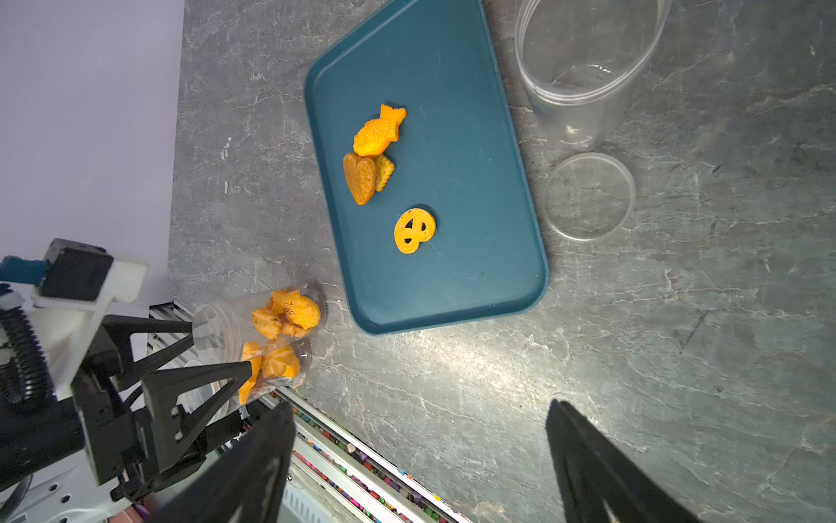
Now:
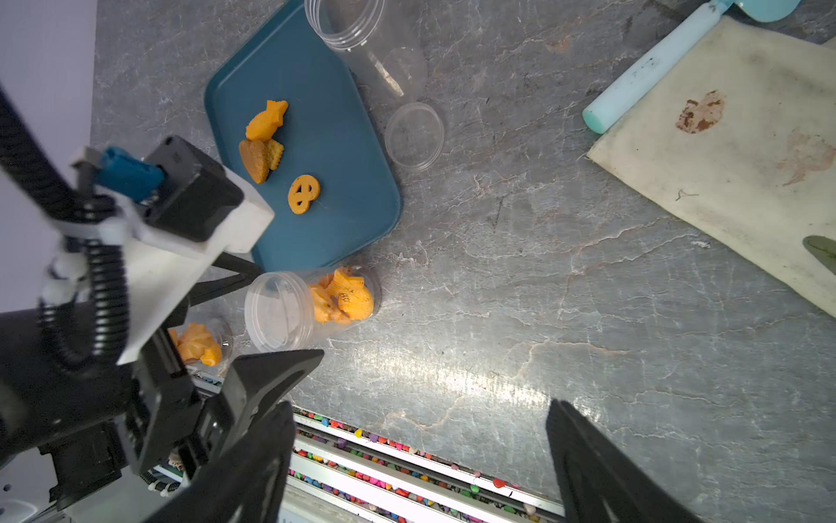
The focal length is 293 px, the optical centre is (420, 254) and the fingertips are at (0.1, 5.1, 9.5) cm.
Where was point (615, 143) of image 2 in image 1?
out of view
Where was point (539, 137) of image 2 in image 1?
[799, 244]
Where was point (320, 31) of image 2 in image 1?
[526, 72]
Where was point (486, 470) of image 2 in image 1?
out of view
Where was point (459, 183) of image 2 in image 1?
[638, 273]
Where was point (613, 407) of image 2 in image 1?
out of view
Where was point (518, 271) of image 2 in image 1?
[708, 414]
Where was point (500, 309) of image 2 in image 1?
[664, 449]
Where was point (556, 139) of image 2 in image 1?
[830, 255]
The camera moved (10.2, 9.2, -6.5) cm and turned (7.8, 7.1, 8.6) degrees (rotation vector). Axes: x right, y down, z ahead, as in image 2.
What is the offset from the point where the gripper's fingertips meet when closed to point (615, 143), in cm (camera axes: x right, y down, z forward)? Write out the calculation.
Match in image 1: out of view, so can't triangulate
Estimated depth: about 25.2 cm
Right of the camera: about 16.8 cm
Down from the camera: about -8.9 cm
From the fingertips = (right, down, depth) - fingertips = (16.8, -8.9, 25.2) - (0.1, 5.1, 9.5) = (16.7, -14.0, 15.7) cm
Between the fingers? no
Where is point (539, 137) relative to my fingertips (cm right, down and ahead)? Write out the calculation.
Match in image 1: (799, 244)
Lens distortion: small
Corrected for the turn = (799, 244) rotated by (-7.8, -7.1, -8.6) degrees = (711, 236)
Shift in x = 711 - 539 = 172 px
Pixels from centre = 711 - 420 = 291 px
Depth = (focal length * move right - pixels from centre * move ahead) / shift = (293 * 10.2 - 291 * (-6.5)) / 172 = (2988.6 - (-1891.5)) / 172 = 4880.1 / 172 = 28.4 cm
Right of the camera: about 11.6 cm
Down from the camera: about -10.6 cm
From the fingertips = (right, down, depth) - fingertips = (11.6, -10.6, 28.4) - (0.1, 5.1, 9.5) = (11.5, -15.7, 18.9) cm
Between the fingers? no
